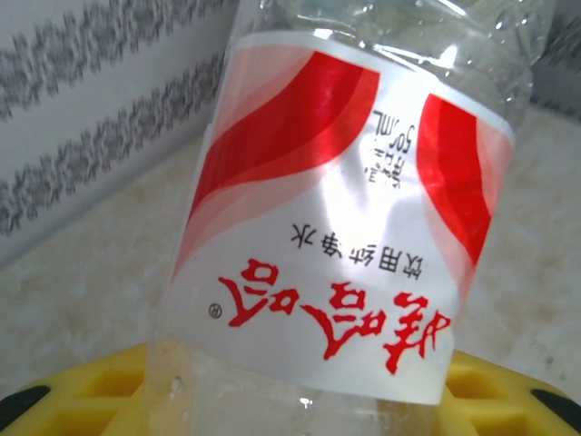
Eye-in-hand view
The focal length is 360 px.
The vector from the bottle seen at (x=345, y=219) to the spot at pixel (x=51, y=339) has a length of fifty centimetres.
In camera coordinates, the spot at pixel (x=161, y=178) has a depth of fifty-seven centimetres.
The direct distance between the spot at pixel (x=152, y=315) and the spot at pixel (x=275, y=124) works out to forty-three centimetres.
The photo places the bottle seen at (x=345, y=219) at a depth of five centimetres.
